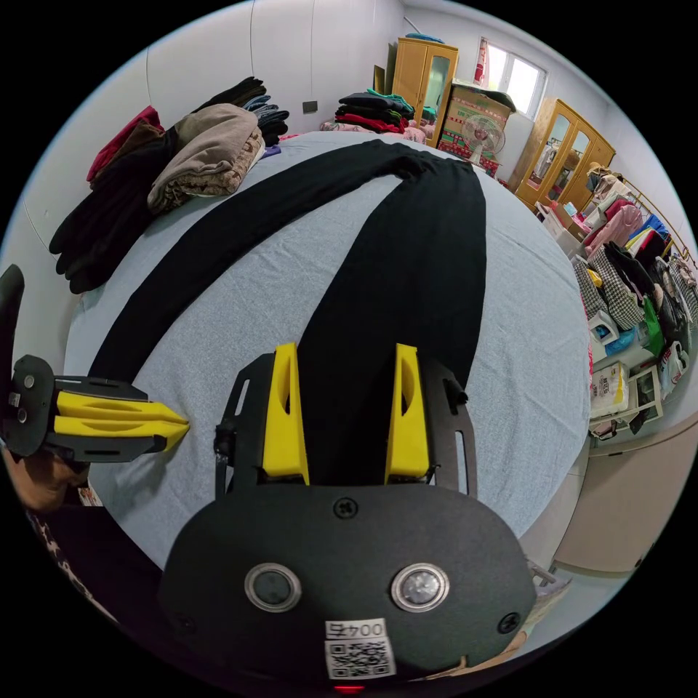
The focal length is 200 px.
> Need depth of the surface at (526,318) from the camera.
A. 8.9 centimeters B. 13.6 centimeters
B
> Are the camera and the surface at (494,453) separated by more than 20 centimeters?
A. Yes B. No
B
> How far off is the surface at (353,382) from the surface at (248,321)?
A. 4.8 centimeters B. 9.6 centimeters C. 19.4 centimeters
B
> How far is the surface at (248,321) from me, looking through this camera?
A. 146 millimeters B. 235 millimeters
A
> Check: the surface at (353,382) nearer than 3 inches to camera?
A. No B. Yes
A
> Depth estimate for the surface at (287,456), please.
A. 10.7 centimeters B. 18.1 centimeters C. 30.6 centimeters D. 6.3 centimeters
D
